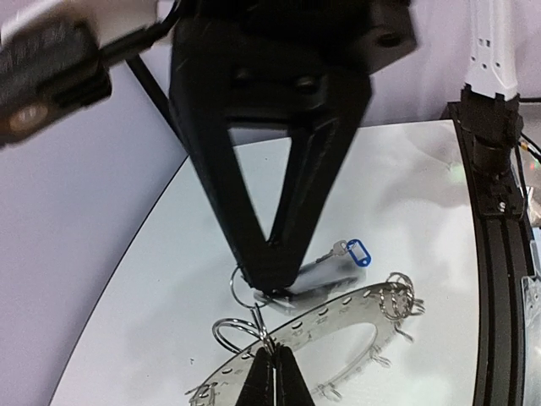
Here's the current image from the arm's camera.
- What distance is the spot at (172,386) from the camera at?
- 353mm.
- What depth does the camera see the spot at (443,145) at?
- 445mm.
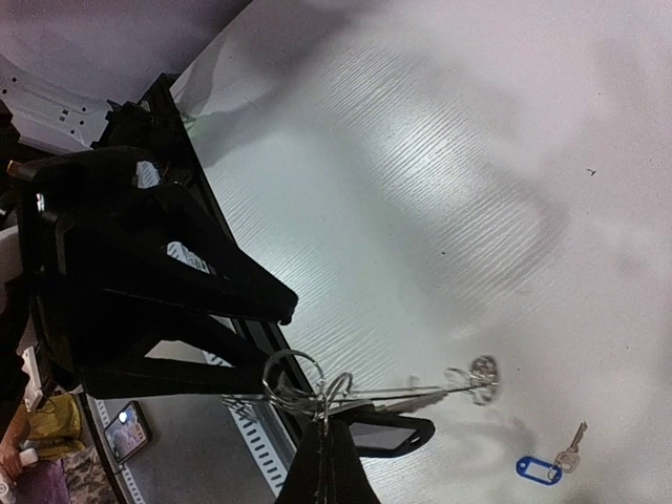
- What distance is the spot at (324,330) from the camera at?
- 383mm.
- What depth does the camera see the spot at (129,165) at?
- 134mm.
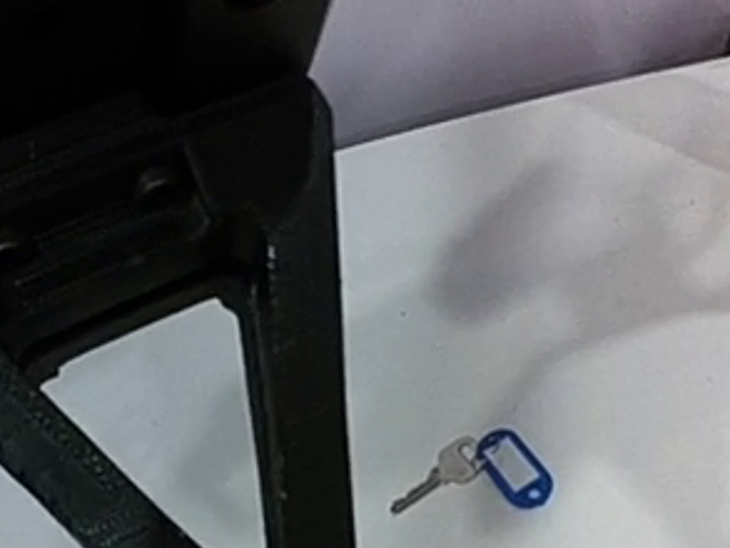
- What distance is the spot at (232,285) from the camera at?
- 117mm.
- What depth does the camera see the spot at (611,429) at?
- 381mm.
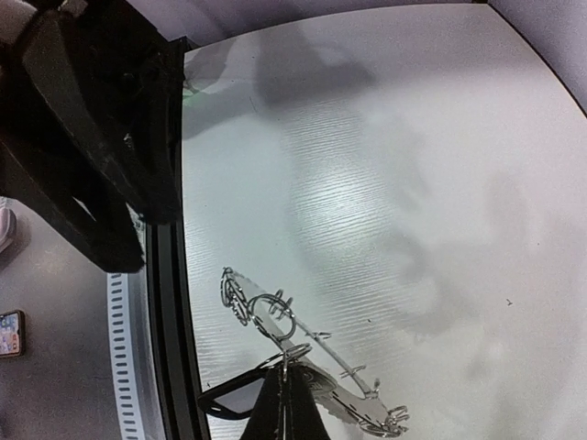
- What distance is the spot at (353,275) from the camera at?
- 341mm.
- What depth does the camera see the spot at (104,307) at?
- 371mm.
